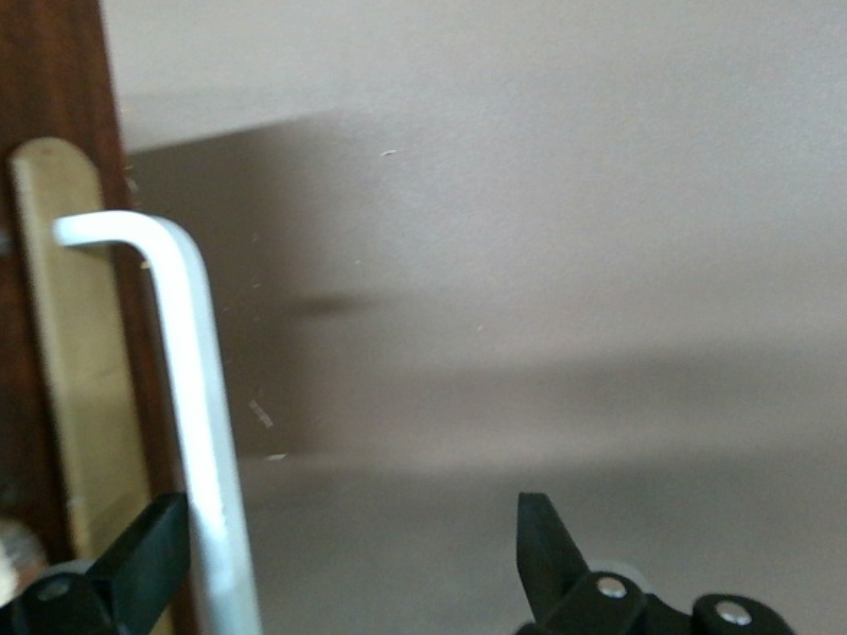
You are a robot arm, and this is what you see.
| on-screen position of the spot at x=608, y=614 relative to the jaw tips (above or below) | below |
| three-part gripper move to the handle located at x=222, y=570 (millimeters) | 33 left; 7 down; 22 back |
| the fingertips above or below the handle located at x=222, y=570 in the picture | above |
